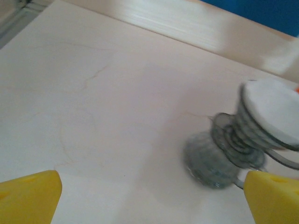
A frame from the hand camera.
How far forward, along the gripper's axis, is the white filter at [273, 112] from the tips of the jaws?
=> Approx. 11.0 centimetres
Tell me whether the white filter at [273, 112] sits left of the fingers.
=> No
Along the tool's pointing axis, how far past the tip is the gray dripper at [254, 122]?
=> Approx. 10.3 centimetres
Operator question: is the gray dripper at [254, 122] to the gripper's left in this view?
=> No
